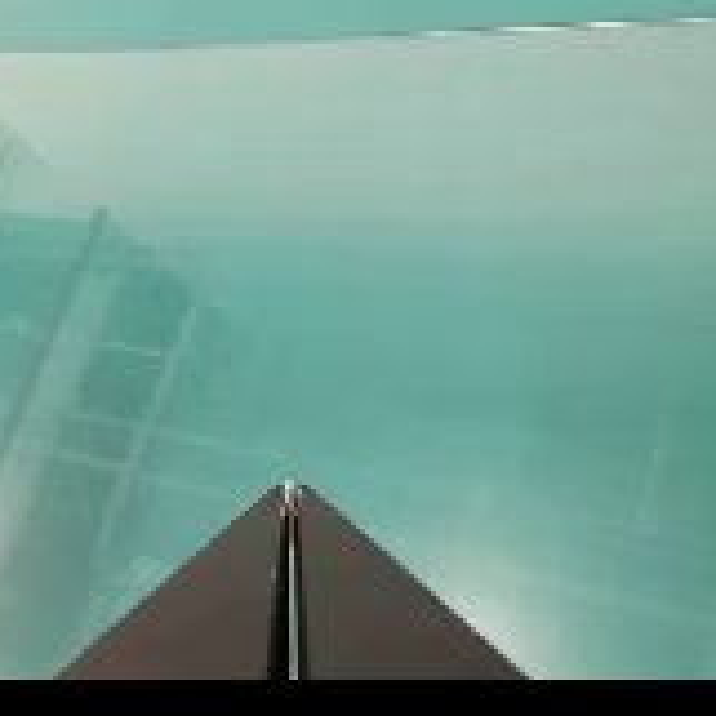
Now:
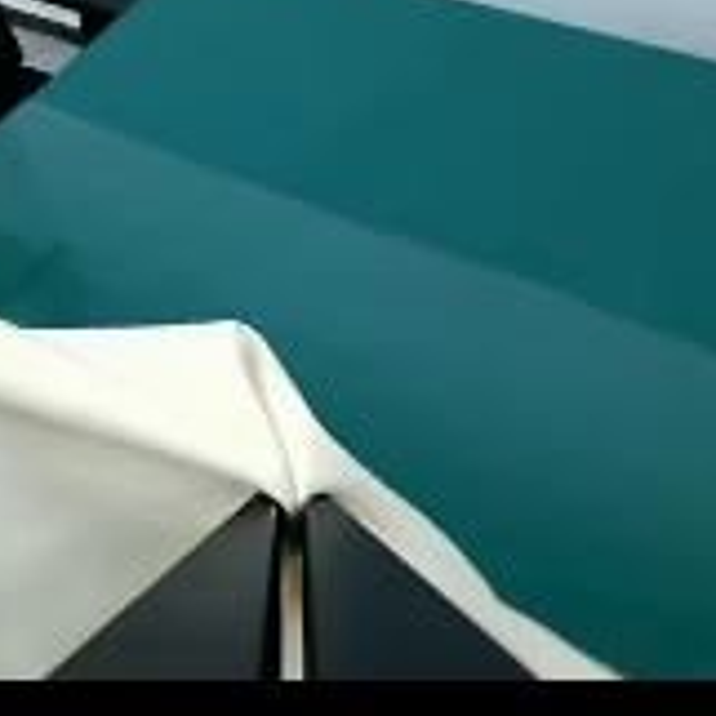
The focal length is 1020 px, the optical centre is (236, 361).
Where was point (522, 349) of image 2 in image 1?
[469, 116]
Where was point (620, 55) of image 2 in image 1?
out of view
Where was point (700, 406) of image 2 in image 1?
[706, 103]
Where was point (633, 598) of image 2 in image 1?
[677, 373]
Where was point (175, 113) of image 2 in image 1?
[31, 3]
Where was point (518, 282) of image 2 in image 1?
[445, 38]
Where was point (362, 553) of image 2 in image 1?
on the gripper
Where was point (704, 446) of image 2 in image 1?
out of view
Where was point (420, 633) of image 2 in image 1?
on the gripper
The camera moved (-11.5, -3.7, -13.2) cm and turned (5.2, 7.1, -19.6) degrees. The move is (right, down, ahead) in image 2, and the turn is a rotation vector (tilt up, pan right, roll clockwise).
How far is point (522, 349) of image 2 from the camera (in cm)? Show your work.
In image 1: (469, 116)
Lens distortion: small
With the camera's turn undone = (469, 116) rotated by (-5.2, -7.1, 19.6) degrees = (389, 282)
Disparity in x = 389 - 522 = -133 px
Pixels from centre = 389 - 236 = 153 px
Depth = (focal length * move right - pixels from centre * move ahead) / disparity = (1020 * (-11.5) - 153 * (-13.2)) / (-133) = (-11730 - (-2019.6)) / (-133) = -9710.4 / (-133) = 73.0 cm
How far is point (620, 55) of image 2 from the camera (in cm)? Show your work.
In image 1: out of view, so can't triangulate
Estimated depth ~ 89.0 cm
